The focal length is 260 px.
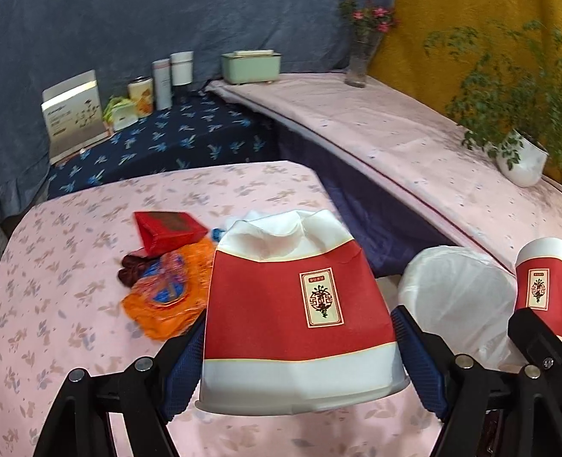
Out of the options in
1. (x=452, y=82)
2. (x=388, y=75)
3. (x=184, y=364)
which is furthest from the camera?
(x=388, y=75)

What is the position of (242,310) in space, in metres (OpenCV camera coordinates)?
(-0.016, 0.033, 0.102)

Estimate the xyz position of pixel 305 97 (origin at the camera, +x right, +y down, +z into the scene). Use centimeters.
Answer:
(7.3, -41.6, 76.0)

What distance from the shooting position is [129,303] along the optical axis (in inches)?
9.28

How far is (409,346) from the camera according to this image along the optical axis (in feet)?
0.271

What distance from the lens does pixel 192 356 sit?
0.281 ft

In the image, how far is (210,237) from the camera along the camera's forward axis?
36.0cm

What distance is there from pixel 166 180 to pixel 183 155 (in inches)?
9.52

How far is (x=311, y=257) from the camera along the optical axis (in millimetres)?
118

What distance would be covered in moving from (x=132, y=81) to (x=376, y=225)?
94.8 cm

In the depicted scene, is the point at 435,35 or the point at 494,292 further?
the point at 435,35

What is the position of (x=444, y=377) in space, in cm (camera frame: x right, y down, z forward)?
(4.9, 4.5, 5.9)

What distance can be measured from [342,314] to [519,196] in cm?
71.1

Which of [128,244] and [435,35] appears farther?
[435,35]

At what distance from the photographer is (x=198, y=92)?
913 mm

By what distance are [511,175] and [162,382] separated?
83.5cm

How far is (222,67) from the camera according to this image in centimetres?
85.1

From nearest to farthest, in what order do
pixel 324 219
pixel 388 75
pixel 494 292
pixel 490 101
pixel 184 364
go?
pixel 184 364 < pixel 324 219 < pixel 494 292 < pixel 490 101 < pixel 388 75

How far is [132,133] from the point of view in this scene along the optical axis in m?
0.684

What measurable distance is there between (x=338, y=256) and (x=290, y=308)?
0.032 metres

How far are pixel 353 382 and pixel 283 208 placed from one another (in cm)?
33.6

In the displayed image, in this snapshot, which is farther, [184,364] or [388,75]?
[388,75]

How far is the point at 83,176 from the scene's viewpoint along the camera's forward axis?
1.715 feet
